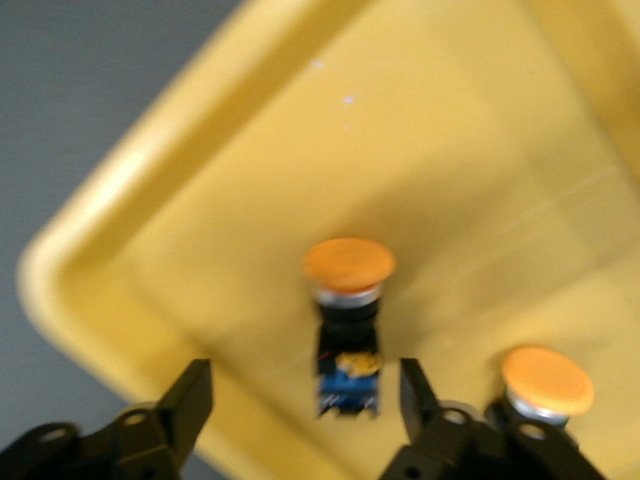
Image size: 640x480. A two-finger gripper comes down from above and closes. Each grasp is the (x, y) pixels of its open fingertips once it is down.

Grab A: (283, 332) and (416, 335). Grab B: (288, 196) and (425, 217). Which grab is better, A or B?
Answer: A

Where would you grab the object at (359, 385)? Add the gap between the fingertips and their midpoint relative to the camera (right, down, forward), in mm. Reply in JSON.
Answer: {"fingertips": [[298, 310], [401, 316]], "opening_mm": 50, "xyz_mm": [13, 35, 188]}

